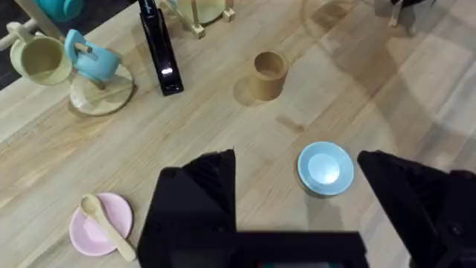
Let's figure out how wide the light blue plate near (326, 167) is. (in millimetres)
Approximately 81 millimetres.
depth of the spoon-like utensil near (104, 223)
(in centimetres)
Roughly 34.4 centimetres from the viewpoint.
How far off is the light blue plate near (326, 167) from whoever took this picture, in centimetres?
39.2 centimetres or so.
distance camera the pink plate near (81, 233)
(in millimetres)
Approximately 349 millimetres.
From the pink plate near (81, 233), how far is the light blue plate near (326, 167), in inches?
Approximately 13.5 inches.
